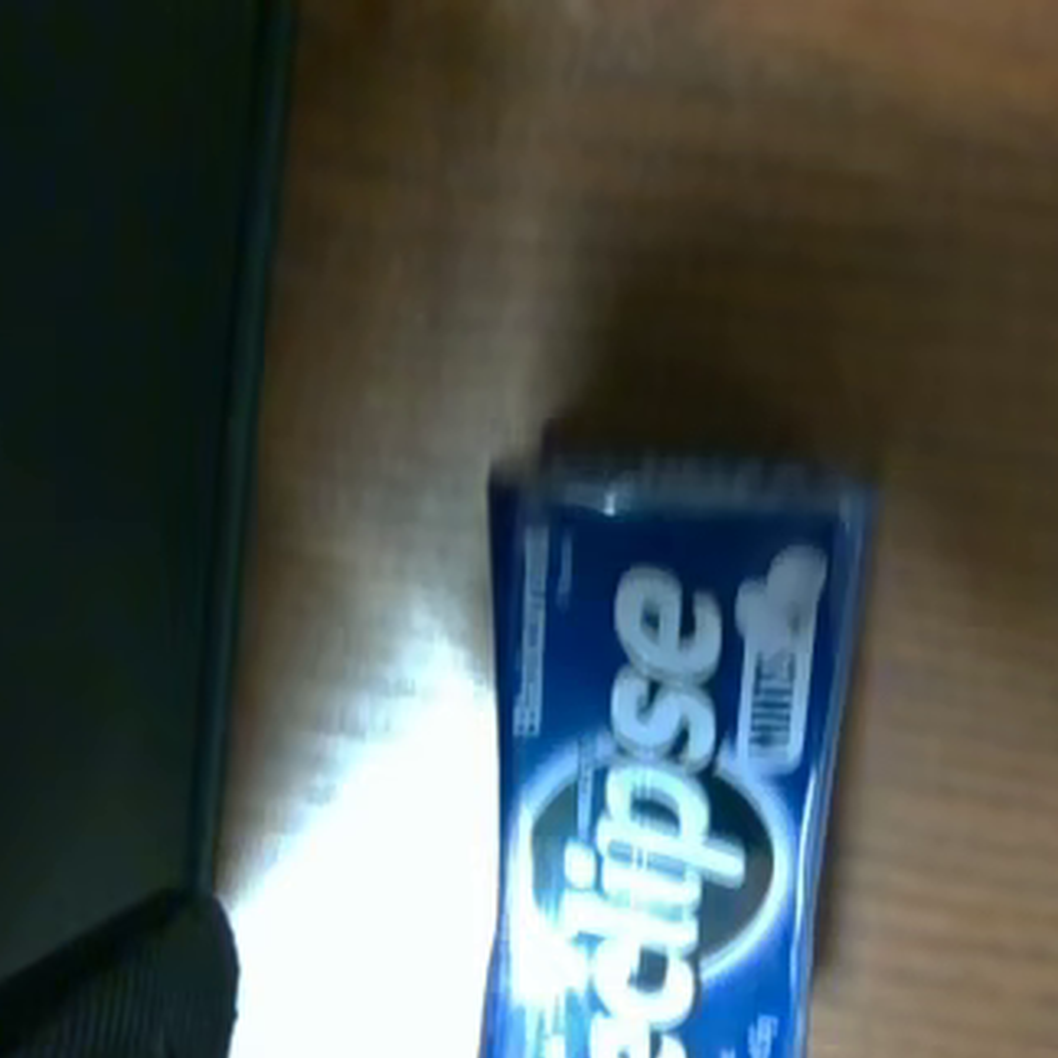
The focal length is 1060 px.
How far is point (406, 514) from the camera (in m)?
0.128
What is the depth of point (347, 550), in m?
0.129
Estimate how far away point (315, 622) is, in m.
0.131
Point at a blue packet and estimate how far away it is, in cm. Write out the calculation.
Location: (677, 566)
Edge pixels: (502, 788), (829, 804)
Apparent size = sqrt((829 - 502)^2 + (804 - 788)^2) = 327 px
True size: about 3.4 cm
Depth = focal length * true size / apparent size = 1060 * 3.4 / 327 = 11.0 cm
